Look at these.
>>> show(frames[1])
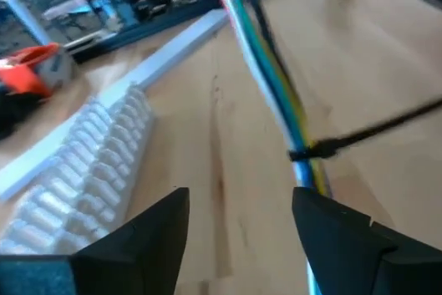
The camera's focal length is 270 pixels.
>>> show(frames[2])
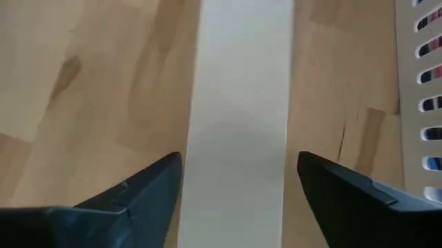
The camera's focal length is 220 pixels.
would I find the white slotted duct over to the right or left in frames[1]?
Left

